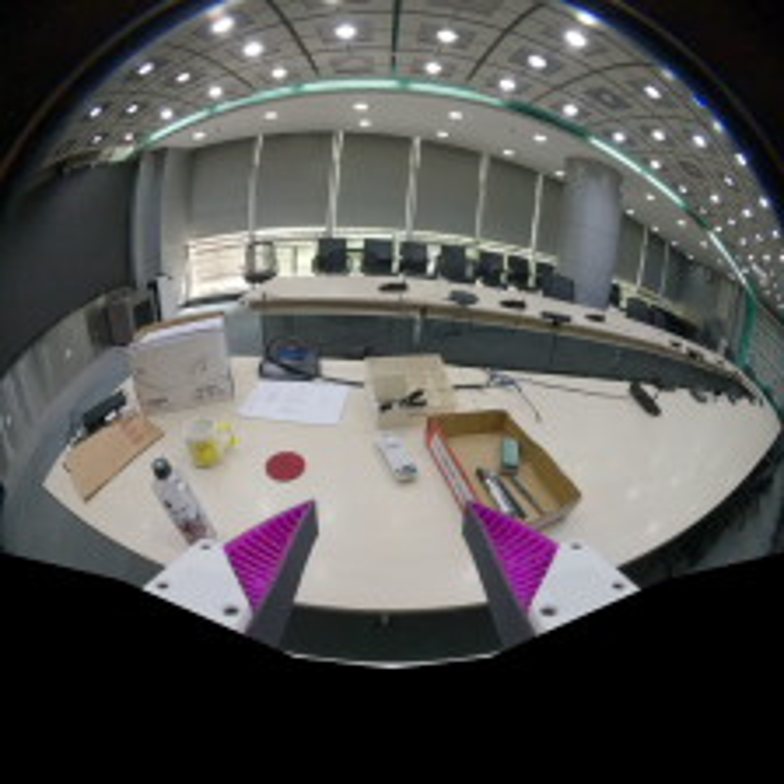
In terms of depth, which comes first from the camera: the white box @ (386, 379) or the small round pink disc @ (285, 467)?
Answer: the small round pink disc
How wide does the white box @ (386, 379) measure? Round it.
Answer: 22 centimetres
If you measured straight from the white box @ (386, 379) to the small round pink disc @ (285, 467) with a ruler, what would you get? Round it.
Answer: 36 centimetres
